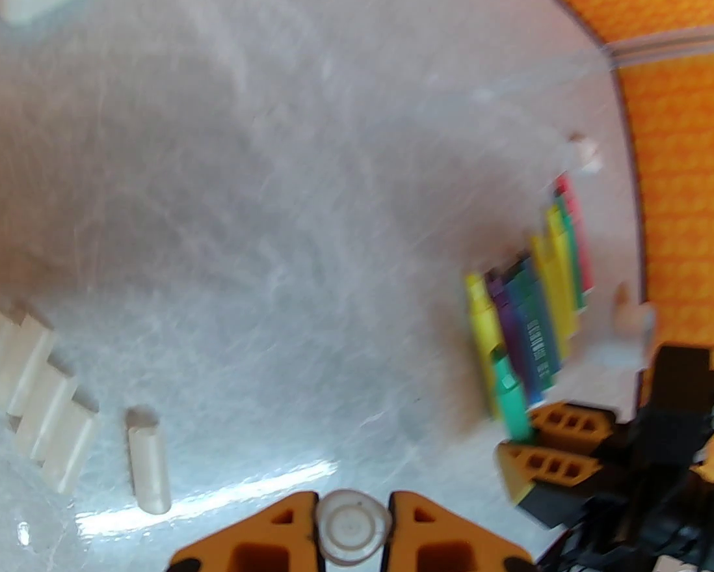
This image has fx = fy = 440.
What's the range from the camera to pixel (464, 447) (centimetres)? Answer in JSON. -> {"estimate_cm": 28.7}
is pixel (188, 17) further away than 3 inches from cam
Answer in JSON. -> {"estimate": true}
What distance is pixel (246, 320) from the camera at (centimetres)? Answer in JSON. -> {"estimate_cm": 18.8}
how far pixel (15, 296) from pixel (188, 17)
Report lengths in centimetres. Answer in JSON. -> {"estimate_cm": 14.6}
